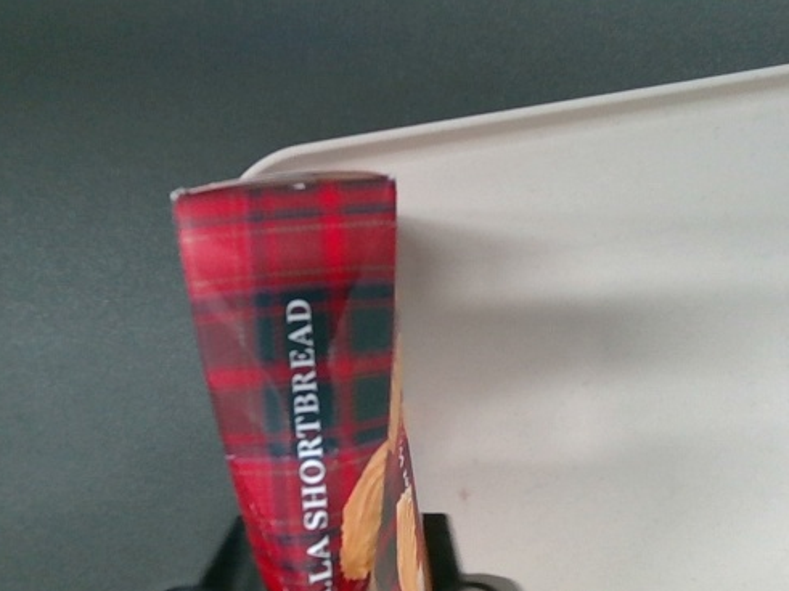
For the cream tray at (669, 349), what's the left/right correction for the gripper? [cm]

11.8 cm to the right

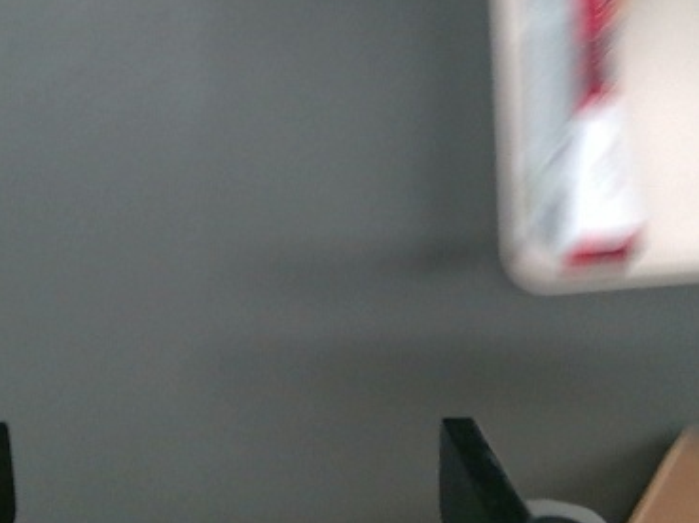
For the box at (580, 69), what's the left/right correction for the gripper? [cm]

19.1 cm to the right

